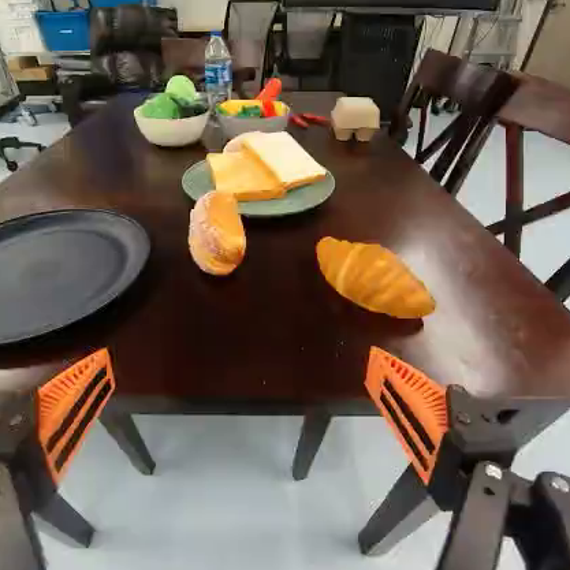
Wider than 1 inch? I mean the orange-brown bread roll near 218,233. yes
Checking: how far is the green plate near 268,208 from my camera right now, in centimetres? The green plate near 268,208 sits about 50.2 centimetres away.
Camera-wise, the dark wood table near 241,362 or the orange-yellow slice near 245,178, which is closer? The dark wood table is nearer the lens.
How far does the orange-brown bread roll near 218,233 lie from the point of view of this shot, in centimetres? Its depth is about 35.5 centimetres.
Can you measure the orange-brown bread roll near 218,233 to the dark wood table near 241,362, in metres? The distance is about 0.144 metres.
